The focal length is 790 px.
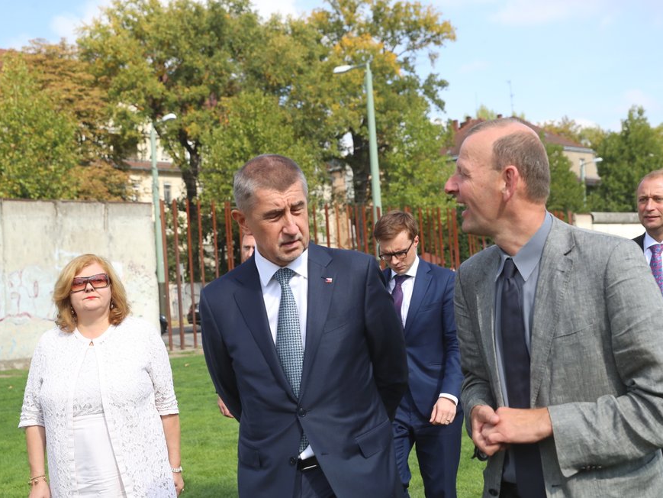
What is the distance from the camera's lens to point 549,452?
240cm

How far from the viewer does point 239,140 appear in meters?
34.4

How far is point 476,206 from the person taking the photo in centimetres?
258

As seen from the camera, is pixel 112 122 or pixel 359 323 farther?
pixel 112 122

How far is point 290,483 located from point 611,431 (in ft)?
4.81

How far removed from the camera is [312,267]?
11.5ft

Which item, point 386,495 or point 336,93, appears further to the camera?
point 336,93

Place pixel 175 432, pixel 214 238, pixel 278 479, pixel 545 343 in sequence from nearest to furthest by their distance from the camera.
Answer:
pixel 545 343
pixel 278 479
pixel 175 432
pixel 214 238

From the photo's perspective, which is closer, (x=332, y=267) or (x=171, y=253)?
(x=332, y=267)

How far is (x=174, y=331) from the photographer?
102 ft

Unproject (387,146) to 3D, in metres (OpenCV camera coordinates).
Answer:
(3.45, -6.27, 48.43)

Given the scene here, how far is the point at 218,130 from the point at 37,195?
845cm

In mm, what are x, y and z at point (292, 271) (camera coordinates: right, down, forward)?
(-171, 99, 3489)

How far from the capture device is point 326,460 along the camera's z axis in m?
3.25

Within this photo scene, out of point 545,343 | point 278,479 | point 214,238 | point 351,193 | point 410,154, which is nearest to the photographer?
point 545,343

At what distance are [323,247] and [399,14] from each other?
45.9 metres

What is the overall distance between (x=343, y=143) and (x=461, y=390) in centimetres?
4555

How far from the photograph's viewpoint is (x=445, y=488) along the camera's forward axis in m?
5.19

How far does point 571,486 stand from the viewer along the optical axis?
2347mm

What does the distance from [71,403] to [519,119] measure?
3.06 metres

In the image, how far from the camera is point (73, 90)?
3864cm

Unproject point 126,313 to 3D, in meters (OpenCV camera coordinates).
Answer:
(-1.26, 0.40, 4.87)

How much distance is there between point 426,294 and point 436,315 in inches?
6.3
